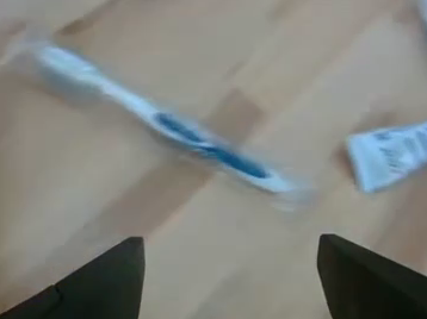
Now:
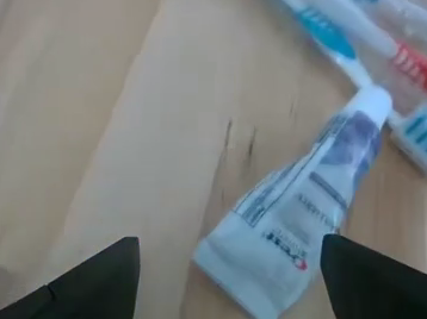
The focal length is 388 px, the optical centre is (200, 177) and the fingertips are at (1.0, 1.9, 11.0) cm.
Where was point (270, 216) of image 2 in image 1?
[388, 142]
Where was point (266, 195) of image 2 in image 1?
[390, 132]
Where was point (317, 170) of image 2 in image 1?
[423, 132]
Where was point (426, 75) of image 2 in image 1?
out of view
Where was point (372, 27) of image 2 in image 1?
out of view
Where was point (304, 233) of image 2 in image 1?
[402, 158]
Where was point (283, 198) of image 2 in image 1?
[399, 137]
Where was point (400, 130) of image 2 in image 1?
out of view
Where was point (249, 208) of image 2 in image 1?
[379, 134]
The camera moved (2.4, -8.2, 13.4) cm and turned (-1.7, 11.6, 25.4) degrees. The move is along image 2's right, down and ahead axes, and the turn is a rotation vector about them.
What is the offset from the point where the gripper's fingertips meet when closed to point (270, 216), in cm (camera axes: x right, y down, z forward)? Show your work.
In image 1: (388, 142)
Lens distortion: small
Corrected for the turn = (388, 142) rotated by (1.7, -11.6, -25.4) degrees = (269, 77)
Shift in y = 77 − 216 = -139 px
Pixels from centre = 77 − 177 = -100 px
Depth = (focal length × move down − pixels from centre × move ahead) / shift = (388 × (-8.2) − (-100) × 13.4) / (-139) = (-3181.6 − (-1340)) / (-139) = -1841.6 / (-139) = 13.2 cm
Right of the camera = (x − centre x) × depth / focal length = (270 − 200) × 13.2 / 388 = 2.4 cm
Down from the camera = (y − centre y) × depth / focal length = (216 − 177) × 13.2 / 388 = 1.3 cm
Offset = (right, down, depth) − fingertips = (2.4, 1.3, 13.2) − (1.0, 1.9, 11.0) = (1.4, -0.6, 2.2) cm
Between the fingers? no
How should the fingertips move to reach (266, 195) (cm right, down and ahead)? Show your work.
In image 1: (390, 132)
Lens distortion: small
Corrected for the turn = (390, 132) rotated by (1.7, -11.6, -25.4) degrees = (267, 68)
Shift in y = 68 − 195 = -127 px
Pixels from centre = 68 − 177 = -109 px
Depth = (focal length × move down − pixels from centre × move ahead) / shift = (388 × (-8.2) − (-109) × 13.4) / (-127) = (-3181.6 − (-1460.6)) / (-127) = -1721 / (-127) = 13.6 cm
Right of the camera = (x − centre x) × depth / focal length = (266 − 200) × 13.6 / 388 = 2.3 cm
Down from the camera = (y − centre y) × depth / focal length = (195 − 177) × 13.6 / 388 = 0.6 cm
Offset = (right, down, depth) − fingertips = (2.3, 0.6, 13.6) − (1.0, 1.9, 11.0) = (1.3, -1.3, 2.6) cm
Between the fingers? no
